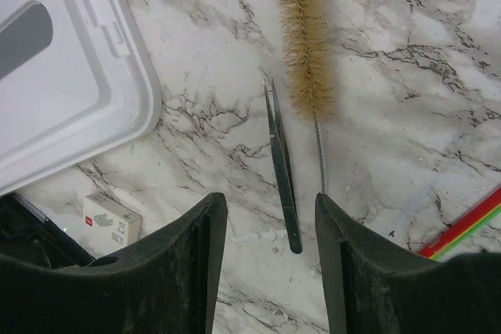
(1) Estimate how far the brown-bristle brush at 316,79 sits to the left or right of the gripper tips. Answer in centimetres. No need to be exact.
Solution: Best guess: 3 cm right.
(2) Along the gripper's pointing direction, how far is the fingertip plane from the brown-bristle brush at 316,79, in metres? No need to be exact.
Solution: Approx. 0.08 m.
